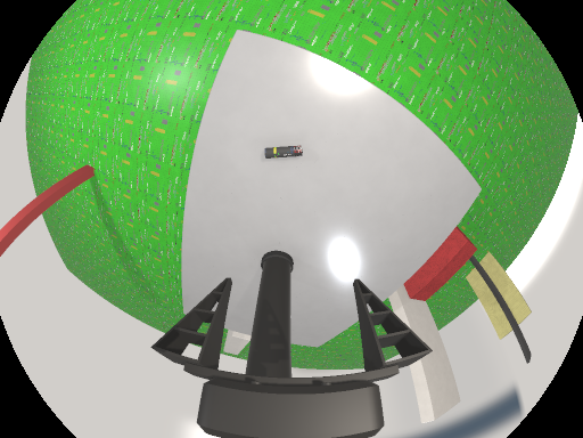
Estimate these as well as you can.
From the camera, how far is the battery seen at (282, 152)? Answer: 0.341 m.
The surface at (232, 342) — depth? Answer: 1.200 m.
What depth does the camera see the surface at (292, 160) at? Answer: 0.369 m.
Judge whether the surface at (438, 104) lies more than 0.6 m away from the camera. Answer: Yes.
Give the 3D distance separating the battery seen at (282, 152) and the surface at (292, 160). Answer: 0.034 m.
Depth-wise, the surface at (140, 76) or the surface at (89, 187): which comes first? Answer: The surface at (140, 76).
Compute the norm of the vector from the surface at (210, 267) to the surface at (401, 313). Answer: 1.354 m.
